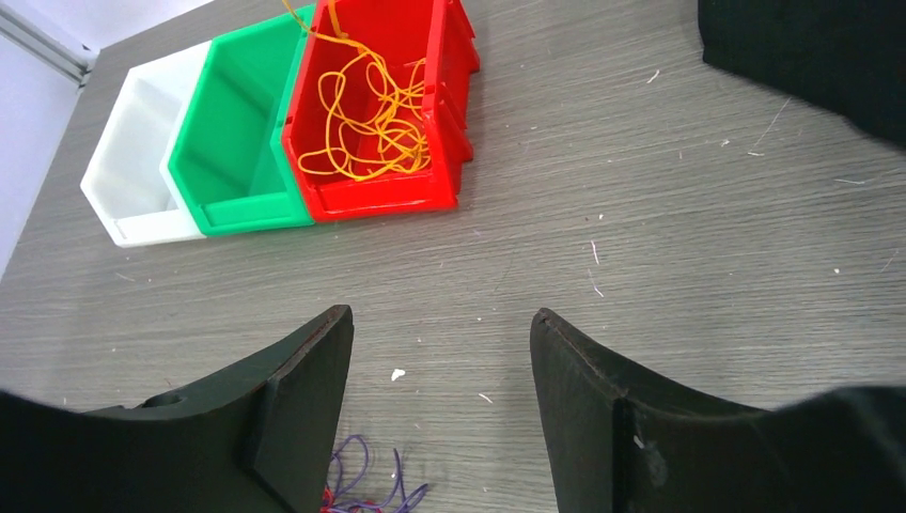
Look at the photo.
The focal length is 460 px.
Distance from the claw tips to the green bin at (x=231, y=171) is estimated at 35.4 cm.
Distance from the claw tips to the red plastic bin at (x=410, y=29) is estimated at 32.0 cm.
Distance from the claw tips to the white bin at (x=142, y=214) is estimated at 44.6 cm.
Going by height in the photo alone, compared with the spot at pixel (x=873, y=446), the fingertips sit higher.
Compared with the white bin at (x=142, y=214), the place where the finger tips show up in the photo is lower.
